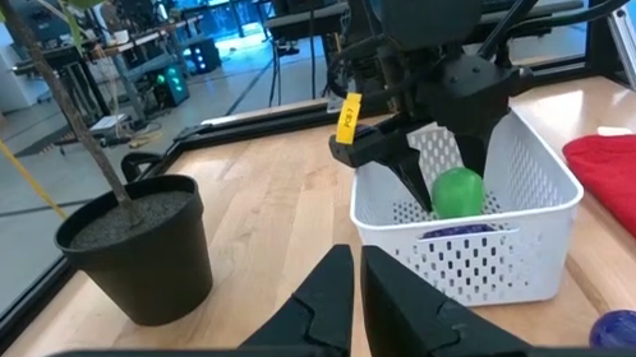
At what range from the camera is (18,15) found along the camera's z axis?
275mm

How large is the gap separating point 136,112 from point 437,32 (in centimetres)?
418.3

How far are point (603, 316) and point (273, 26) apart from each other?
1109 millimetres

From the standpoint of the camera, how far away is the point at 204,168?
0.671 meters

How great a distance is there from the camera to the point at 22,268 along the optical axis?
223.0cm

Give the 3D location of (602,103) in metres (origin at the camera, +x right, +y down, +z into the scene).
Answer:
(0.388, -0.102, 0.561)

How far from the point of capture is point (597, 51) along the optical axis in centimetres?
64.5

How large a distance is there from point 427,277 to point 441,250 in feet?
0.091

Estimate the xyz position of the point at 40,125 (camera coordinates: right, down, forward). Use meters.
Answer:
(-3.263, -0.620, 4.868)

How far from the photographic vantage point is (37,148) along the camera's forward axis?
4.320 m

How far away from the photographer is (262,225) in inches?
18.74

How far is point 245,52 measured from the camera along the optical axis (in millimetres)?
4578

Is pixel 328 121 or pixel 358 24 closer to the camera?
pixel 358 24

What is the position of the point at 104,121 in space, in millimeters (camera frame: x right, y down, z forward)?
(-2086, -551, 4050)

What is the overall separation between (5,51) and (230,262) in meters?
5.613

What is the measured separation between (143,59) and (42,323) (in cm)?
424.0

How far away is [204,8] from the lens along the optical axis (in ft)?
13.904

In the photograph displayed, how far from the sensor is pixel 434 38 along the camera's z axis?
0.254m

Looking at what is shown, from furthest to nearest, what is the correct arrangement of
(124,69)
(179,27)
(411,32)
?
(179,27) > (124,69) > (411,32)

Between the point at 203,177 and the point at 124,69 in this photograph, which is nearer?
the point at 203,177

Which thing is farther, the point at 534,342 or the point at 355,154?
the point at 355,154

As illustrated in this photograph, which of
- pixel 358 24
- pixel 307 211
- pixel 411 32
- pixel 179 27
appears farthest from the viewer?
pixel 179 27
